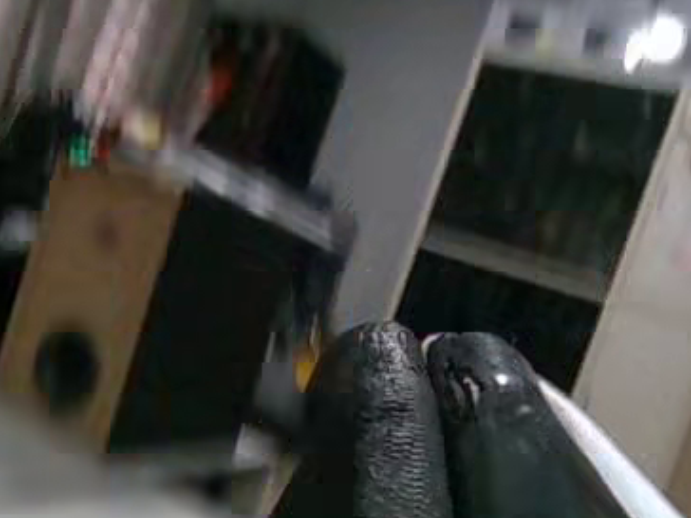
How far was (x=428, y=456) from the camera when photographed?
0.066 metres

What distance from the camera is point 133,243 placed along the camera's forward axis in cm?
88.3

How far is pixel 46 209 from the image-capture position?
37.59 inches

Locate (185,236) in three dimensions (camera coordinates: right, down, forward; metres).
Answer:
(-0.181, -0.024, 0.863)

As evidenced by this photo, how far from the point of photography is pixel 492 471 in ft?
0.208

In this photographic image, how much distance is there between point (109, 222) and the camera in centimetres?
90.5

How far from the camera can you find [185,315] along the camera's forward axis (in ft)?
2.918

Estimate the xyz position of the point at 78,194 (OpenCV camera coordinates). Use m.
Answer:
(-0.323, -0.076, 0.932)

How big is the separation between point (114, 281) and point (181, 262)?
0.290 ft

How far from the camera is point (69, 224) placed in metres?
0.935

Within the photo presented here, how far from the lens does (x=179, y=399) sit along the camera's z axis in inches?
35.98

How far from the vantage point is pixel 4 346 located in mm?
968

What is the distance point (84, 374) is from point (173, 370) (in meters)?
0.105

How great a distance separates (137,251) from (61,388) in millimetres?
192

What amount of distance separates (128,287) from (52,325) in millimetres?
128

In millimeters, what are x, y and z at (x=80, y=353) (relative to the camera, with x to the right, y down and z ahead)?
(-314, 113, 902)
